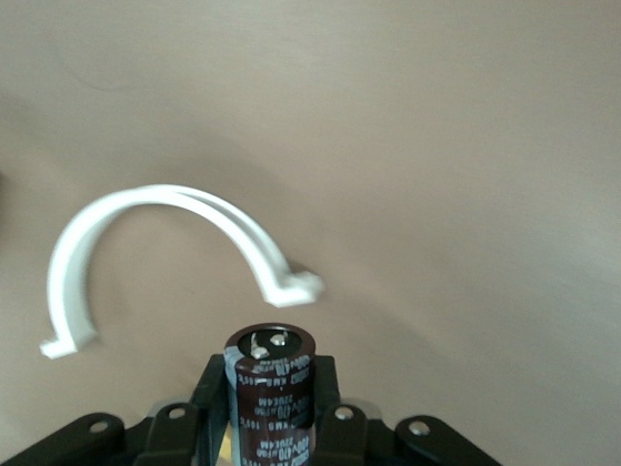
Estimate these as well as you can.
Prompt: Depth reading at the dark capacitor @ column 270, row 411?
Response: ~0.138 meters.

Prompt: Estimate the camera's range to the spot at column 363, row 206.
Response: ~0.259 meters.

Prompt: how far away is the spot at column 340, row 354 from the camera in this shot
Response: ~0.285 meters.

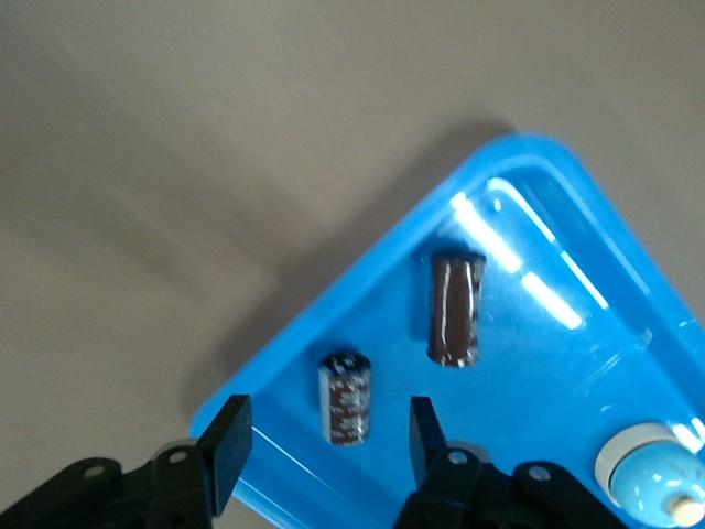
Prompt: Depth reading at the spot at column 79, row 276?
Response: ~0.234 meters.

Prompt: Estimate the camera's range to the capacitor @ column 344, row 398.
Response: ~0.234 meters.

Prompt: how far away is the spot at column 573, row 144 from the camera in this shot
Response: ~0.229 meters.

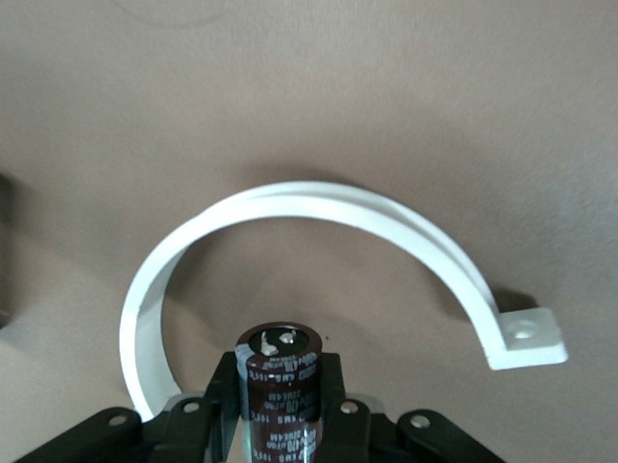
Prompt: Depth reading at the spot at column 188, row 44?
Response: ~0.148 meters.

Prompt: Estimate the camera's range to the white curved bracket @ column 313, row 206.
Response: ~0.141 meters.

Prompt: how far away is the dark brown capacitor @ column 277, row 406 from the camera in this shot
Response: ~0.135 meters.

